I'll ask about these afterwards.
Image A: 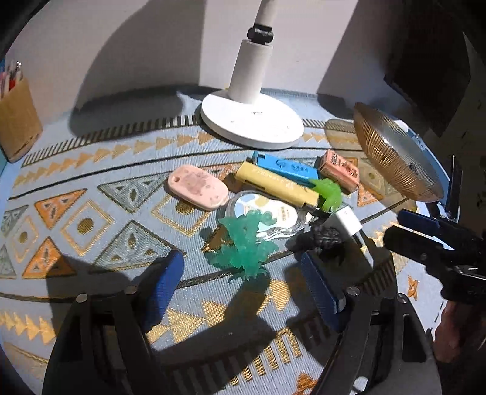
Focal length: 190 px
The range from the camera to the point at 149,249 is 5.1 inches.
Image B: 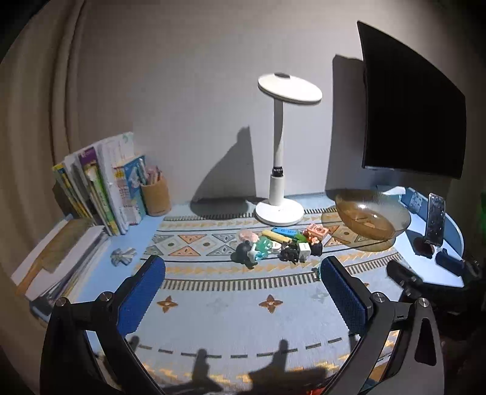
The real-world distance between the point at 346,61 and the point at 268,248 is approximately 27.2 inches.
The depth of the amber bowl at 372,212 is 21.7 inches.
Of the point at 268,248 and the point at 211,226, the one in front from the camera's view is the point at 268,248.
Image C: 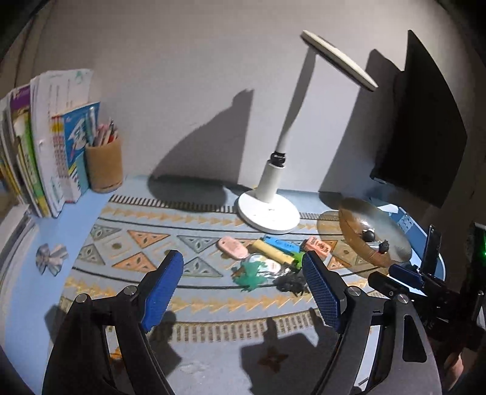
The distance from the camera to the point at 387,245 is 14.8 inches.
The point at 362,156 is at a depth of 20.5 inches.
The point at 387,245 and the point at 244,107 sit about 20.2 inches from each other.
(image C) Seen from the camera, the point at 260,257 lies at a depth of 12.6 inches.
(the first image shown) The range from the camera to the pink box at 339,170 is 8.3 inches.
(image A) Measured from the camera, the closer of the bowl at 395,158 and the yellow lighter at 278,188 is the yellow lighter.
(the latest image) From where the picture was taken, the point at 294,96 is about 13.1 inches away.
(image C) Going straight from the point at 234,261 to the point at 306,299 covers 5.8 inches.
